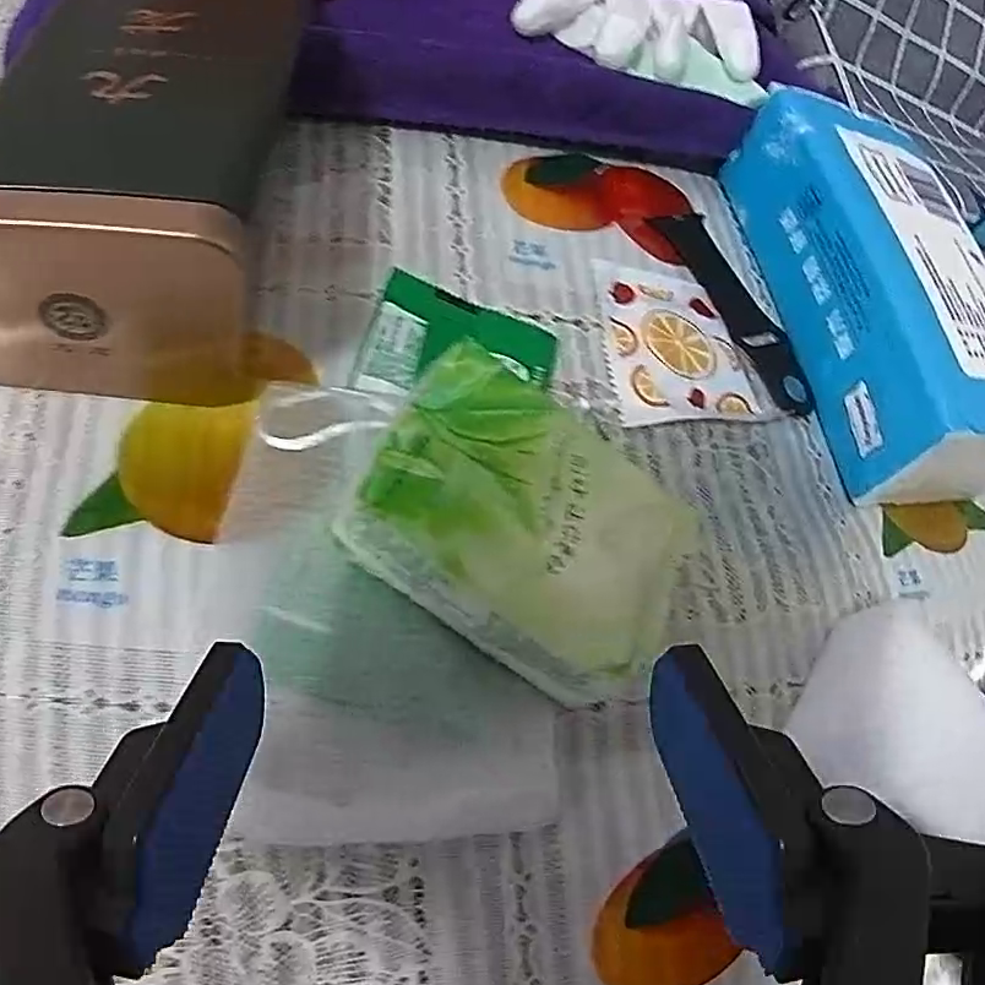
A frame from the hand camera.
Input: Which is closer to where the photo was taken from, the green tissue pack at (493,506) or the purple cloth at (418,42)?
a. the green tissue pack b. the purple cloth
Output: a.
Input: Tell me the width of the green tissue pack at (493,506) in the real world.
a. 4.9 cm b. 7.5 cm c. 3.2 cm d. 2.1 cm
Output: b.
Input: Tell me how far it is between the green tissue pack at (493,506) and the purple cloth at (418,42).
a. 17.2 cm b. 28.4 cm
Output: a.
